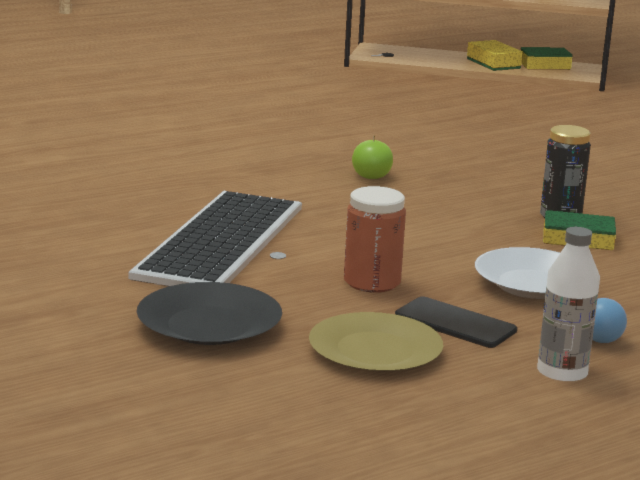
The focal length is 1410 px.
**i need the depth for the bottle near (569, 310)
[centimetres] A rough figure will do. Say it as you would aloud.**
one hundred sixty-five centimetres

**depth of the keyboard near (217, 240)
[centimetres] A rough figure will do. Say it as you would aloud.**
two hundred one centimetres

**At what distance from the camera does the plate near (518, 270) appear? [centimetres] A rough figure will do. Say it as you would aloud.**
one hundred ninety-nine centimetres

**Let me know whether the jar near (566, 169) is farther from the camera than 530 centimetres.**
no

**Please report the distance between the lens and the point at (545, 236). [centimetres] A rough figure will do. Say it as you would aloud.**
two hundred ten centimetres

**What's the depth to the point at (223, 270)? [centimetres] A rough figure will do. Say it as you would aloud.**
one hundred ninety-one centimetres

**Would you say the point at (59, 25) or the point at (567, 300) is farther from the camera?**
the point at (59, 25)

